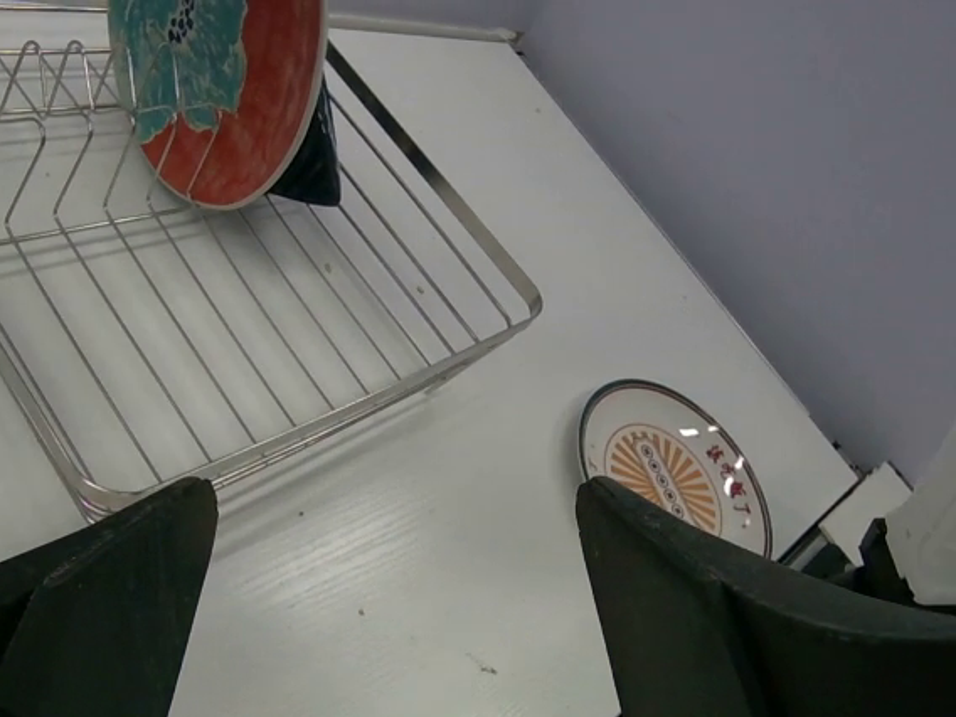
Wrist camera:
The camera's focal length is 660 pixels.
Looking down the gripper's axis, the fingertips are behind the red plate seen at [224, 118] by 33.1 cm.
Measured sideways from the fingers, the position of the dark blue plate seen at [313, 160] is 6.6 cm to the left.
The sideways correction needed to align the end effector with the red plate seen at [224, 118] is 12.0 cm to the left.
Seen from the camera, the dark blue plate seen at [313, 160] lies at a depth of 44.2 cm.
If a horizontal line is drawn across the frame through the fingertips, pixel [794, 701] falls below it.
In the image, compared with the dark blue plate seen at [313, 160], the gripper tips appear lower.
